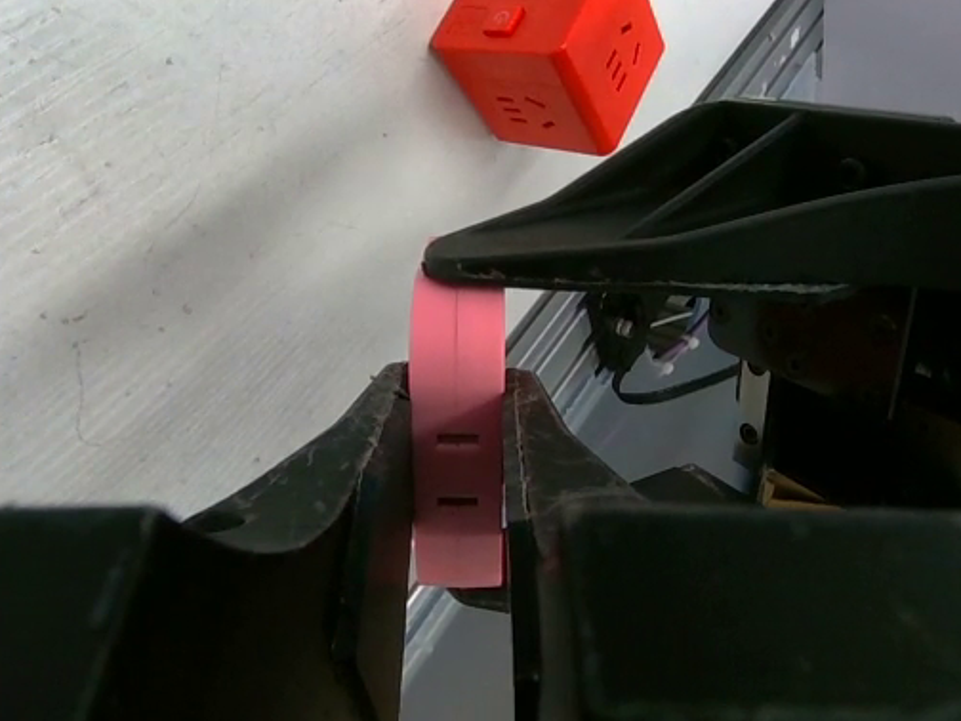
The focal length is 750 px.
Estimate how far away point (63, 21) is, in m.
0.18
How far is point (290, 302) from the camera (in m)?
0.26
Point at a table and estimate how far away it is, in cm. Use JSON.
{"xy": [124, 123], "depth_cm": 19.9}
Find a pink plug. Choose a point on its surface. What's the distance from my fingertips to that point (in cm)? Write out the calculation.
Where the fingertips would meet: pixel (464, 385), depth ≈ 14.9 cm
Pink plug: pixel (458, 426), depth ≈ 12.5 cm
Forward = object depth − fingertip depth = 12.5 − 14.9 = -2.4 cm
Right of the fingertips ≈ 0.0 cm
Down from the fingertips ≈ 0.4 cm
Total distance = √(forward² + right² + down²) = √((-2.4)² + 0.0² + 0.4²) = 2.4 cm
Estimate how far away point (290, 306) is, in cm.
26.1
